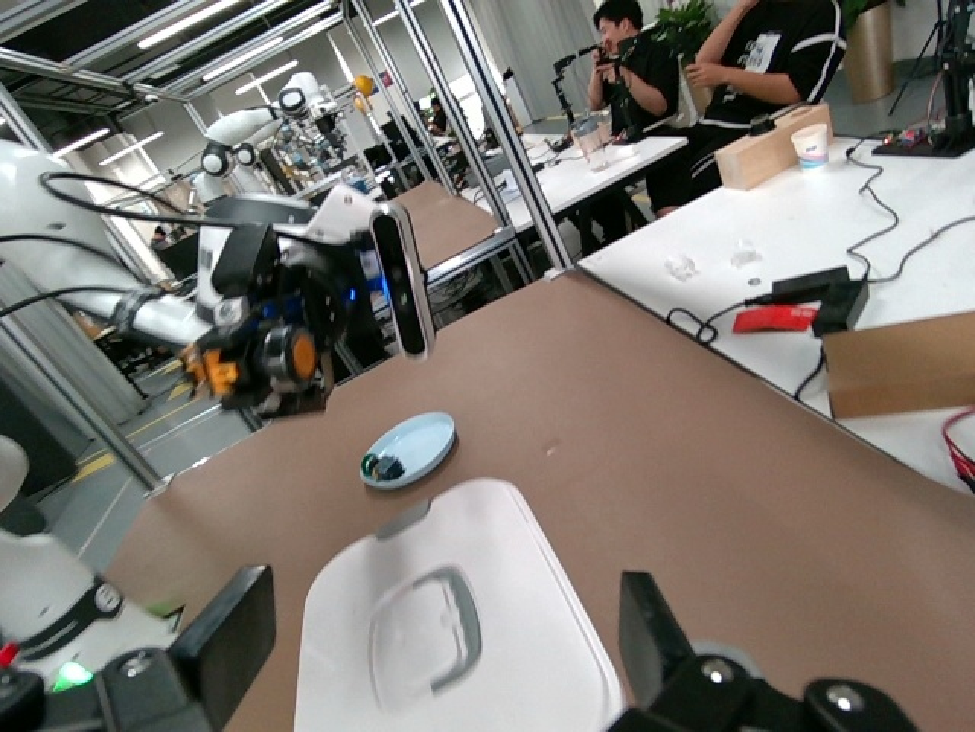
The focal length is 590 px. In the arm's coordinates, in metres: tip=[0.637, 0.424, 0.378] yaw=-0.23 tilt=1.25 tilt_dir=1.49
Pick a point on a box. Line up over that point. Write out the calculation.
Box: at (518, 671)
Spot straight below the gripper: below the image
Error right in the image ≈ -0.073 m
Error up in the image ≈ 0.142 m
Image right, in the arm's axes = (cos(yaw), sin(yaw)) = (cos(-0.23), sin(-0.23)) = (0.974, -0.228)
Image up, in the arm's axes = (-sin(yaw), cos(yaw)) = (0.228, 0.974)
Move = error right · image right + error up · image up = -0.073 · (0.974, -0.228) + 0.142 · (0.228, 0.974) = (-0.039, 0.155) m
Target = tip + move = (0.637, 0.424) + (-0.039, 0.155) = (0.598, 0.579) m
Length of the move = √((-0.039)² + 0.155²) = 0.160 m
Lined up before moving (within 0.02 m)? 0.160 ≥ 0.02, so no
